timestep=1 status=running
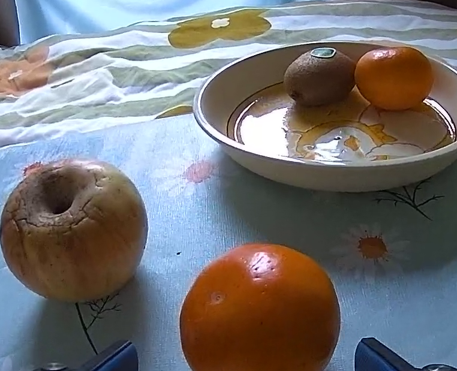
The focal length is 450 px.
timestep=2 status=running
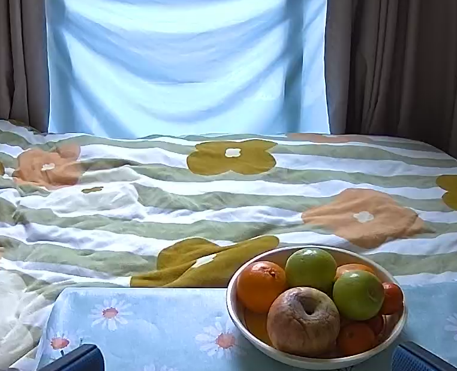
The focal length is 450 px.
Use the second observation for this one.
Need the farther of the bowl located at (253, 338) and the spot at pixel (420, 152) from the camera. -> the spot at pixel (420, 152)
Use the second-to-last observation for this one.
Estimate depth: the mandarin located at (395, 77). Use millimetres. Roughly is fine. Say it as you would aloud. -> two hundred eighty-eight millimetres
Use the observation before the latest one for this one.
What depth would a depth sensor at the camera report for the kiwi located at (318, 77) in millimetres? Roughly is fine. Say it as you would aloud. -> three hundred seventeen millimetres
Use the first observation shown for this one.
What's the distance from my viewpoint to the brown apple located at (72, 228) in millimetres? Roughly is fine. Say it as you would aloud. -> one hundred eighty-three millimetres
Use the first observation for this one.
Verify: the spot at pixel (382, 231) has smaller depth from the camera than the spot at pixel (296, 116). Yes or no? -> yes
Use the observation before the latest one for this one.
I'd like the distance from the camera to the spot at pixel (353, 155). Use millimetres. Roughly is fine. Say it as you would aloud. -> two hundred seventy-five millimetres
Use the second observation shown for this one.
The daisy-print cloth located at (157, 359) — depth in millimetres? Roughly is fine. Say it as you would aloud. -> four hundred thirty-seven millimetres
